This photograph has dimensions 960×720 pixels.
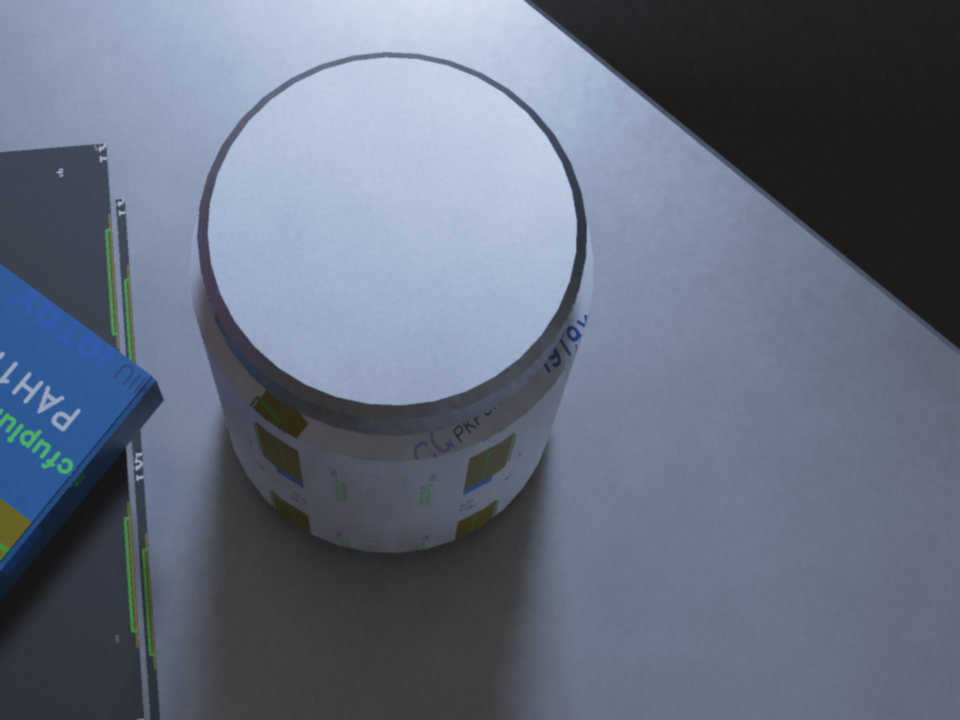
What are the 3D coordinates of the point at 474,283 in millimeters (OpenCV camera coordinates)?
(-1, -13, 347)

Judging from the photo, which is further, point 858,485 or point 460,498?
point 858,485

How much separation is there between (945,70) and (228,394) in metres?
0.600

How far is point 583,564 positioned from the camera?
44.7 cm

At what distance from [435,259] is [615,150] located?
0.445ft

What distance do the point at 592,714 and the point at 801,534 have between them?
61 mm

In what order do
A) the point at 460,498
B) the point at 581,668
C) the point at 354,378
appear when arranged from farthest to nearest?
the point at 581,668, the point at 460,498, the point at 354,378

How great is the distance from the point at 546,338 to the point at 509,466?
0.059 meters

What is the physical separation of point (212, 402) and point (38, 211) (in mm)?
58

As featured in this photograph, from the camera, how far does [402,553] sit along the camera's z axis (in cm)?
44.6

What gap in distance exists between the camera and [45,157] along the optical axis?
0.431 m

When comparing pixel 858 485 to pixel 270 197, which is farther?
pixel 858 485

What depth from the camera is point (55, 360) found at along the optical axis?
40.2cm

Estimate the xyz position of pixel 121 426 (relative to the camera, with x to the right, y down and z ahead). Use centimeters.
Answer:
(-7.0, 1.3, 40.2)

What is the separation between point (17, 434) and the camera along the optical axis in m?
0.398

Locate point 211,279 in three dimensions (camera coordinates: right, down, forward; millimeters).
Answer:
(-45, -14, 346)

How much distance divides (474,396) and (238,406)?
0.170ft

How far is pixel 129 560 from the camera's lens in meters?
0.408

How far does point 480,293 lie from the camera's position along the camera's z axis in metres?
0.347

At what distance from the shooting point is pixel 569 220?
0.351m

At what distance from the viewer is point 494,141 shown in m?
0.355

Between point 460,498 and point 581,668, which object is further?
point 581,668

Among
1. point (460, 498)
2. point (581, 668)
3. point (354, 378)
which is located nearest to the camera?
point (354, 378)
